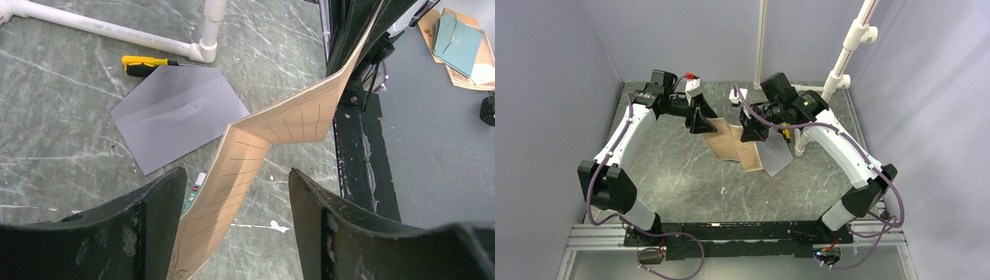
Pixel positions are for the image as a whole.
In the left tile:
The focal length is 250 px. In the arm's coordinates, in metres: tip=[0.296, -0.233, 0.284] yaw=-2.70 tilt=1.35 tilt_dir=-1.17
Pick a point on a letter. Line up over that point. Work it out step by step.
Letter: pixel (280, 120)
Going straight down, the gripper lands at: (234, 176)
Error right in the image ≈ 0.024 m
Error up in the image ≈ 0.029 m
Image right, in the arm's axes = (cos(yaw), sin(yaw)) = (cos(-2.70), sin(-2.70)) = (-0.904, -0.427)
Image up, in the arm's axes = (-sin(yaw), cos(yaw)) = (0.427, -0.904)
Move = error right · image right + error up · image up = 0.024 · (-0.904, -0.427) + 0.029 · (0.427, -0.904) = (-0.009, -0.036) m
Target = tip + move = (0.296, -0.233) + (-0.009, -0.036) = (0.287, -0.269) m
Distance to move = √((-0.009)² + (-0.036)²) = 0.037 m
Already lined up (within 0.02 m)? 0.037 ≥ 0.02, so no
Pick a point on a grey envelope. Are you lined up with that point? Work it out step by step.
Grey envelope: pixel (176, 116)
Going straight down, the gripper lands at: (234, 176)
Error right in the image ≈ -0.073 m
Error up in the image ≈ 0.186 m
Image right, in the arm's axes = (cos(yaw), sin(yaw)) = (cos(-2.70), sin(-2.70)) = (-0.904, -0.427)
Image up, in the arm's axes = (-sin(yaw), cos(yaw)) = (0.427, -0.904)
Move = error right · image right + error up · image up = -0.073 · (-0.904, -0.427) + 0.186 · (0.427, -0.904) = (0.145, -0.137) m
Target = tip + move = (0.296, -0.233) + (0.145, -0.137) = (0.441, -0.370) m
Distance to move = √(0.145² + (-0.137)²) = 0.199 m
Lined up (within 0.02 m)? 0.199 ≥ 0.02, so no
